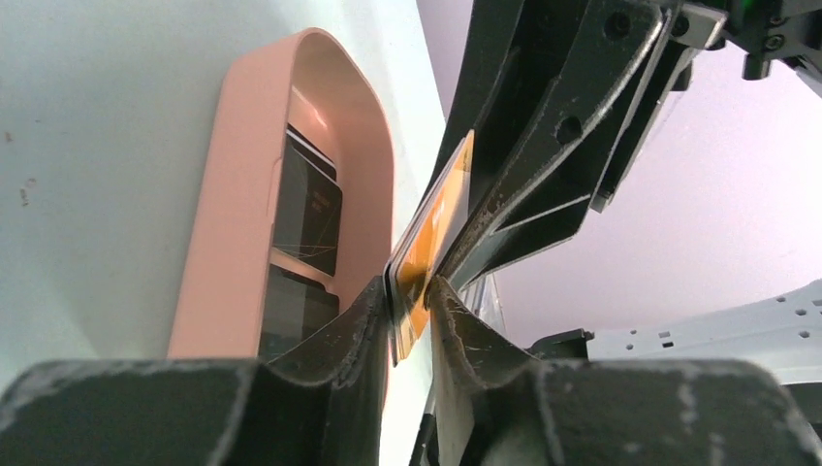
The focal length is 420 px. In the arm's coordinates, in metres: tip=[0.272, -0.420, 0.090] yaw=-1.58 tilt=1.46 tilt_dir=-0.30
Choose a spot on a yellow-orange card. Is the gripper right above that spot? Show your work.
Yellow-orange card: at (438, 217)
Spot straight below the gripper: (260, 300)
Offset right in the picture ≈ -0.015 m (measured in the arm's xy plane; from this camera angle, the point appears right of the landing spot)
Offset up in the picture ≈ 0.017 m
Picture right, in the arm's axes = (cos(yaw), sin(yaw)) = (cos(-1.58), sin(-1.58)) = (-0.009, -1.000)
Picture up, in the arm's axes = (-sin(yaw), cos(yaw)) = (1.000, -0.009)
Move = offset right × picture right + offset up × picture up = -0.015 × (-0.009, -1.000) + 0.017 × (1.000, -0.009) = (0.017, 0.015) m
Target = tip + move = (0.272, -0.420) + (0.017, 0.015) = (0.289, -0.405) m
Distance to move = √(0.017² + 0.015²) = 0.023 m
Lined up (within 0.02 m)? 0.023 ≥ 0.02, so no
